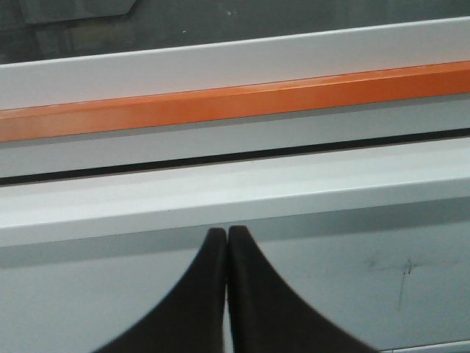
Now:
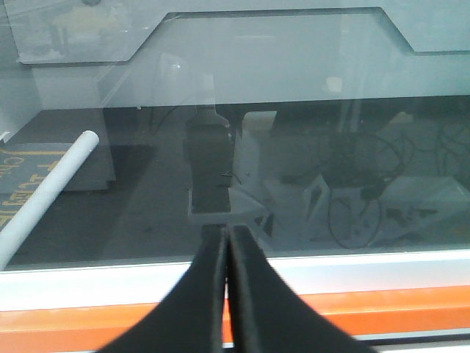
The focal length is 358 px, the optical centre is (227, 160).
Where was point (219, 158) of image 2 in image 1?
hidden
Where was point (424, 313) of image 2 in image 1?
[417, 79]
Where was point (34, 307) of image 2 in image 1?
[33, 105]
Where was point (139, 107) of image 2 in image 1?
hidden
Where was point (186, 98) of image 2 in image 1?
hidden
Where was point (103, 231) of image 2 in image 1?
hidden
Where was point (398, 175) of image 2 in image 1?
hidden
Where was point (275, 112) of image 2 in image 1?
hidden
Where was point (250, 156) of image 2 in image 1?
hidden
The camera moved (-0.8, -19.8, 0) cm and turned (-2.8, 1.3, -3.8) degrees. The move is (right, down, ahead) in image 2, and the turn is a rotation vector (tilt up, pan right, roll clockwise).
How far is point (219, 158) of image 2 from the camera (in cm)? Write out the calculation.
Match in image 1: hidden, so can't triangulate
Depth by eye ≈ 71.9 cm
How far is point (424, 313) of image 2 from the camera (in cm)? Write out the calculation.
Match in image 1: (417, 79)
Lens distortion: small
With the camera's turn undone = (417, 79) rotated by (2.8, -1.3, 3.8) degrees = (414, 74)
Disparity in y = 74 - 313 = -239 px
Pixels from centre = 74 - 160 = -86 px
Depth = (focal length × move down - pixels from centre × move ahead) / disparity = (358 × (-19.8) - (-86) × 0) / (-239) = (-7088.4 - 0) / (-239) = -7088.4 / (-239) = 29.7 cm
